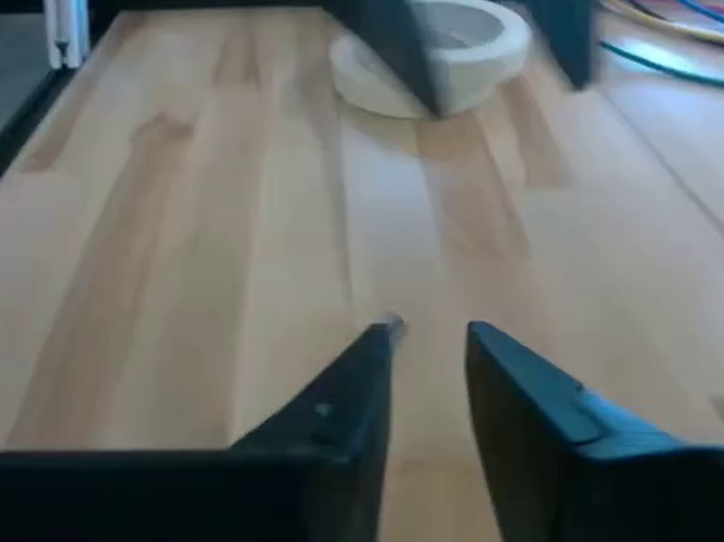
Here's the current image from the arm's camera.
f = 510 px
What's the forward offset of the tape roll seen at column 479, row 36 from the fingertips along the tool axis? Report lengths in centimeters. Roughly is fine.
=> 29 centimetres
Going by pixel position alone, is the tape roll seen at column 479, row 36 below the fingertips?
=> No
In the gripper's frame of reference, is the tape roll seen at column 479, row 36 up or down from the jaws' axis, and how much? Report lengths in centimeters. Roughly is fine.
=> Up 8 centimetres
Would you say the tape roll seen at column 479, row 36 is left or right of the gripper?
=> Right
